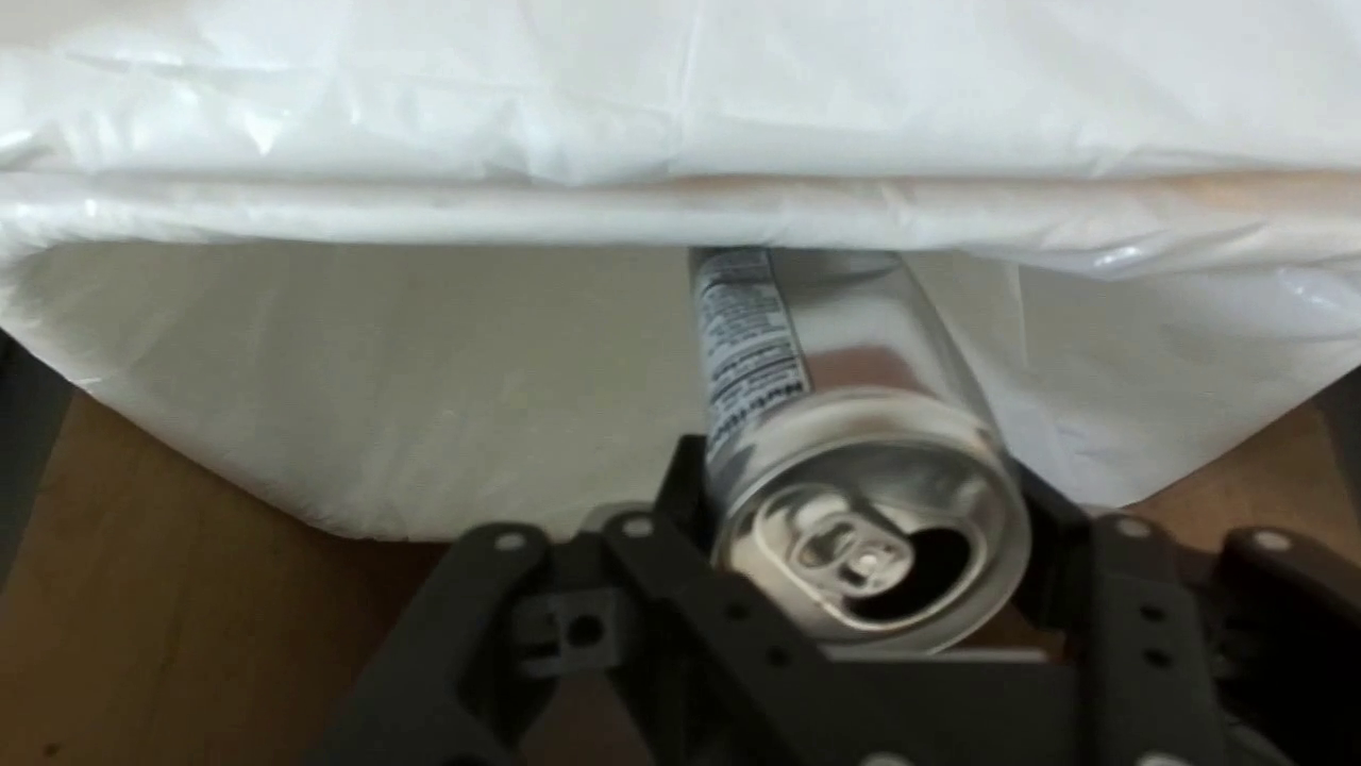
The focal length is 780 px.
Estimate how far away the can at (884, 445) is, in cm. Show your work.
Actual span ≈ 5.1 cm
Endpoints: (707, 458), (998, 437)
Span in the image = √((998 - 707)² + (458 - 437)²) = 292 px
Depth = focal length × actual span / span in the image = 780 × 5.1 / 292 = 13.6 cm
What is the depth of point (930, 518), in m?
0.137
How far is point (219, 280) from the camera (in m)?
0.243
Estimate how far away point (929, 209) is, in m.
0.157
